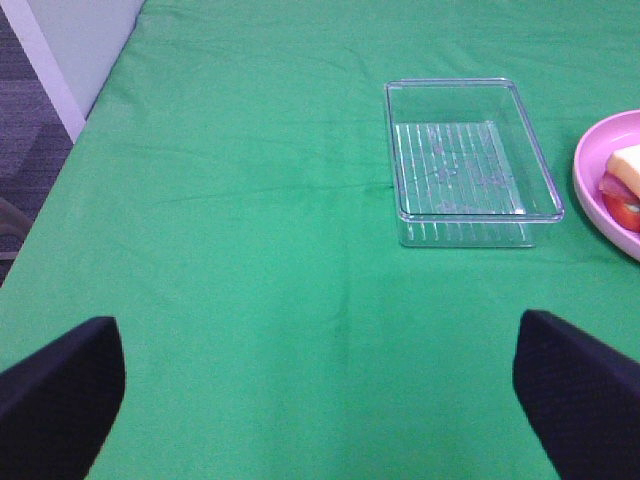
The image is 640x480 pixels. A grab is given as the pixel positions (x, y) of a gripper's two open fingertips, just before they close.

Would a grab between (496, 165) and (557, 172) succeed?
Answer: Yes

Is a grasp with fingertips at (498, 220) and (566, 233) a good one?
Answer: No

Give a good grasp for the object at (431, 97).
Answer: [[377, 170], [405, 170]]

